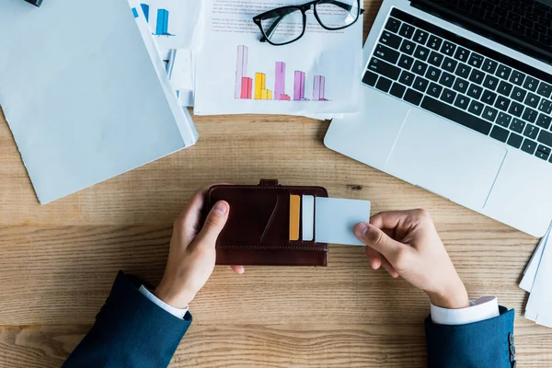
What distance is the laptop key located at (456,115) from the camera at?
0.990m

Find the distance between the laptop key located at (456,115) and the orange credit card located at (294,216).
0.241m

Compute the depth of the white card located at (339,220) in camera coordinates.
0.947m

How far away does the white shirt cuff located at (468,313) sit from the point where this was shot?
0.980m

